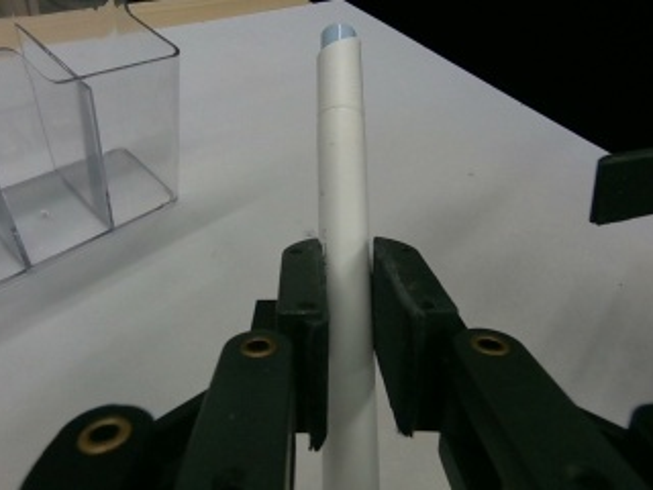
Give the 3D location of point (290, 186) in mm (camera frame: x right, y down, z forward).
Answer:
(-23, -37, 279)

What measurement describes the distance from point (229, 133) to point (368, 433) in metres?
0.256

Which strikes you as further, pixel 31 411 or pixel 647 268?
pixel 647 268

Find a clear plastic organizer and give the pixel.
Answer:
[21,154]

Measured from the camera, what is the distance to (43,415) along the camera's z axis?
16.0cm

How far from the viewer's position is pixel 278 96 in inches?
13.71

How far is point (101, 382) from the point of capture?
0.172m

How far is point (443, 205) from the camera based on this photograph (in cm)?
30.2

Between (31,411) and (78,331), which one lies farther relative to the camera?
(78,331)

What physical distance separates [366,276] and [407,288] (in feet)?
0.063

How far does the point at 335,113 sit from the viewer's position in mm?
103

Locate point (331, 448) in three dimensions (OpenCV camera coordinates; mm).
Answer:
(1, 38, 84)

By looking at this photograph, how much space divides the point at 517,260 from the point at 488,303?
0.048 m

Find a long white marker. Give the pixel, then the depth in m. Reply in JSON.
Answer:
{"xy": [343, 192], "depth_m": 0.097}

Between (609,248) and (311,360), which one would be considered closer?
(311,360)

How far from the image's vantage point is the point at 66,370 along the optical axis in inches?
6.78

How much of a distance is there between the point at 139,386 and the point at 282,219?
0.121 meters

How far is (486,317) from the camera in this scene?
0.800 feet

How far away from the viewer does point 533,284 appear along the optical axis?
0.270 meters
